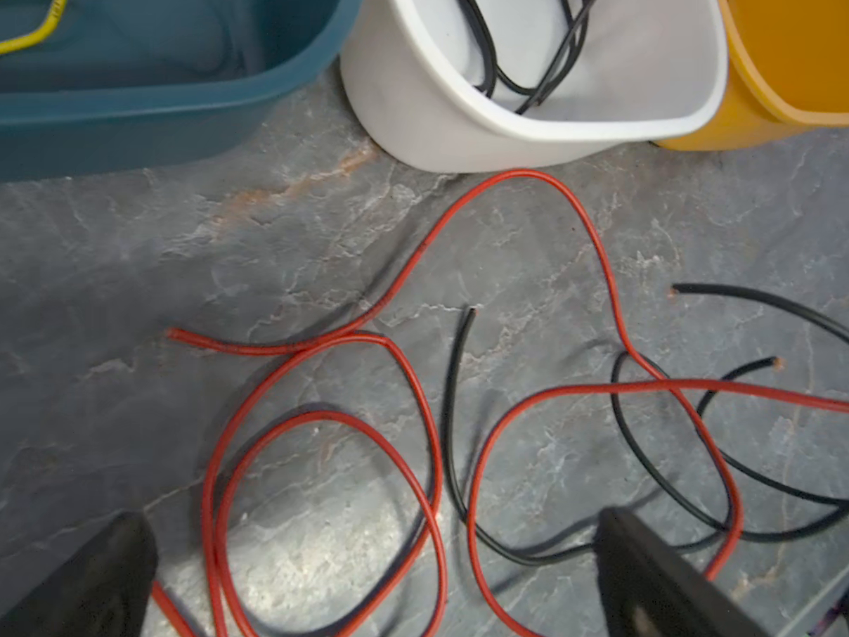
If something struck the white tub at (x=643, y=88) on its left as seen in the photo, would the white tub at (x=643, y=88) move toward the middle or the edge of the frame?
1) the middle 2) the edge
2

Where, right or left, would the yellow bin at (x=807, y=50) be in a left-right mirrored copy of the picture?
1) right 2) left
2

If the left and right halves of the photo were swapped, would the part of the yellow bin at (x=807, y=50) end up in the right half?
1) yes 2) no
2

